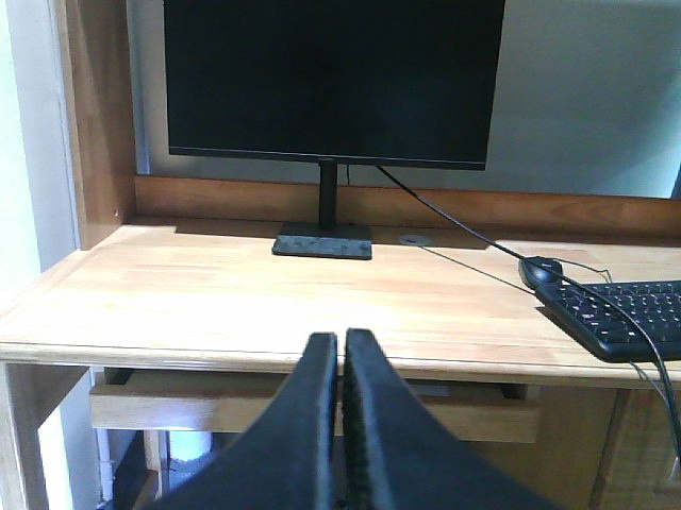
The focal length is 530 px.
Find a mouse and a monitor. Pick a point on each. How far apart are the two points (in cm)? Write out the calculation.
Mouse: at (542, 272), depth ≈ 81.6 cm
Monitor: at (331, 80), depth ≈ 85.4 cm
Offset in the image plane ≈ 44.8 cm
Depth offset = 85.4 − 81.6 = 3.8 cm
Distance = √(offset in the image plane² + depth offset²) = √(44.8² + 3.8²) = 45.0 cm
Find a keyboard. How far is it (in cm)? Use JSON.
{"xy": [601, 323], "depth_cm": 66.4}
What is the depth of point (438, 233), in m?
1.044
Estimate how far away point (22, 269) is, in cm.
85.8
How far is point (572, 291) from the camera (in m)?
0.741
